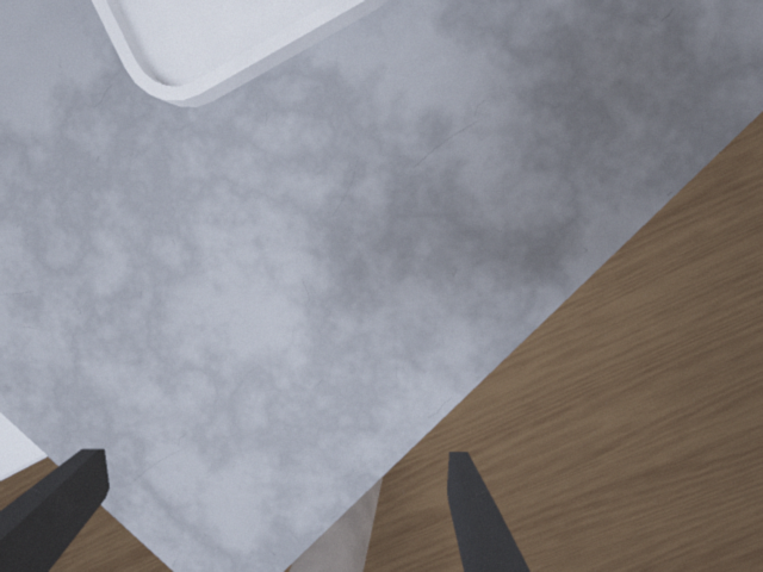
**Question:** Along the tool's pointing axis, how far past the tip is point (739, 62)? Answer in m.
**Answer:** about 0.110 m

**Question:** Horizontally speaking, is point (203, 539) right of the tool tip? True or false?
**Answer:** false

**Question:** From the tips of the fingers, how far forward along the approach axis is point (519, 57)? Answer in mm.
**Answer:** about 123 mm

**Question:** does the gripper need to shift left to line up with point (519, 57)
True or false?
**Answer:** false

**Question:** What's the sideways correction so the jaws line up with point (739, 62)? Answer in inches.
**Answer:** right: 6.7 in

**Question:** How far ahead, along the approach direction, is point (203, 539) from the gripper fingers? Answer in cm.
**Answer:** about 12.2 cm

